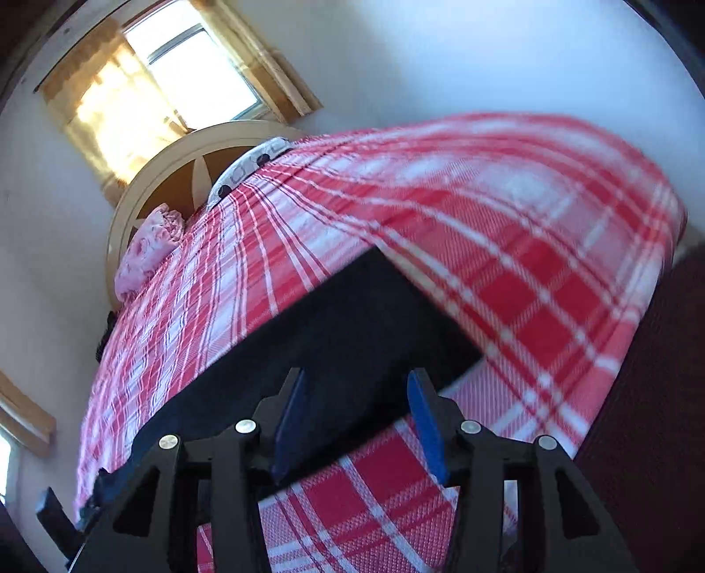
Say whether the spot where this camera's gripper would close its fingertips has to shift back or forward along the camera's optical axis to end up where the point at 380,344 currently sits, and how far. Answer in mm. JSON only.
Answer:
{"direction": "forward", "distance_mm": 50}

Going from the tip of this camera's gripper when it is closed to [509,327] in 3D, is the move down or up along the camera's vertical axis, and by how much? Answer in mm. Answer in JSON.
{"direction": "up", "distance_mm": 21}

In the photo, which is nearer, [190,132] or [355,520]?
[355,520]

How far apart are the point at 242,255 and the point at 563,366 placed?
536 millimetres

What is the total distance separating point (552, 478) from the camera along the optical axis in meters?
0.043

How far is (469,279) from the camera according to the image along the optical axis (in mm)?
176

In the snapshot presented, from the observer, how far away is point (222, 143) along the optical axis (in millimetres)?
1379

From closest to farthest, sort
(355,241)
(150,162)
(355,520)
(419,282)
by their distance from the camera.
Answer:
(355,520)
(419,282)
(355,241)
(150,162)

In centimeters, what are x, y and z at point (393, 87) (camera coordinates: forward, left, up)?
(138.5, -26.0, 145.8)

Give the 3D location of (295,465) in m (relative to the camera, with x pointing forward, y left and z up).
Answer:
(0.161, 0.040, -0.112)

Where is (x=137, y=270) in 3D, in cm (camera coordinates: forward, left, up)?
(106.4, 112.1, 17.0)

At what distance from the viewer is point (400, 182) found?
0.342m

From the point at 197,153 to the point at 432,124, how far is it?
154.2 centimetres

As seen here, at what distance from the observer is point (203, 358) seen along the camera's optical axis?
11.50 inches

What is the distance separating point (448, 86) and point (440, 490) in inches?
66.16

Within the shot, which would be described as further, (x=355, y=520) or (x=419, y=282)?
(x=419, y=282)

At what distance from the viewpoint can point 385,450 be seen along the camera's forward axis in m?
0.147

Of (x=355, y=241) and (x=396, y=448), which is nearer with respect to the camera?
(x=396, y=448)

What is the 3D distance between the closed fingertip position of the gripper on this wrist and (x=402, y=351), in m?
0.051

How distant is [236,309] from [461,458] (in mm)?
328

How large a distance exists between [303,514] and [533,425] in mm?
157

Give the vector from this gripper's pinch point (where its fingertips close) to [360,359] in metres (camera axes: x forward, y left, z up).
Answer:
(0.050, -0.003, 0.000)

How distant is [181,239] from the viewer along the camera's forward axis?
3.938 feet

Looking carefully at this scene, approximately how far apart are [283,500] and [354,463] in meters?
0.064

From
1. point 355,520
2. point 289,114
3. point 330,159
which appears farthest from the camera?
point 289,114

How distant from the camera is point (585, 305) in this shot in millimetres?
135

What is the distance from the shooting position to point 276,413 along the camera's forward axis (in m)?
0.084
